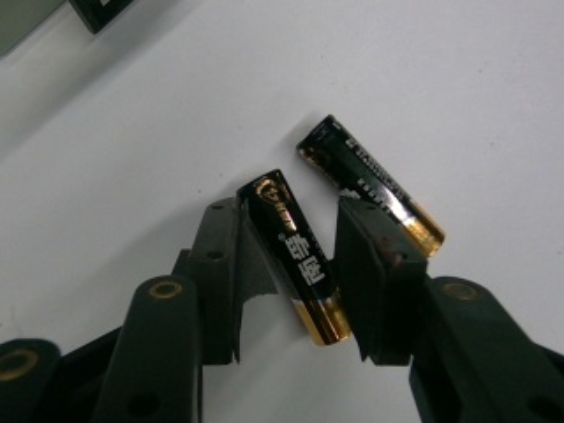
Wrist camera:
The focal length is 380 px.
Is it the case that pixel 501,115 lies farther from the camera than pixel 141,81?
Yep.
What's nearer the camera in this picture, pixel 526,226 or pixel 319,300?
Pixel 319,300.
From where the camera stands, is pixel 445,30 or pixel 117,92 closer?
Pixel 117,92.
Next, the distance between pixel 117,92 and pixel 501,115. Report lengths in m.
Approx. 0.125 m.
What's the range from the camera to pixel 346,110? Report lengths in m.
Approx. 0.121 m.
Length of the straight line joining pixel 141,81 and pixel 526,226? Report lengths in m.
Approx. 0.132 m.
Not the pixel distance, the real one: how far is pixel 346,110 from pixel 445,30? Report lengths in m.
Approx. 0.047 m.
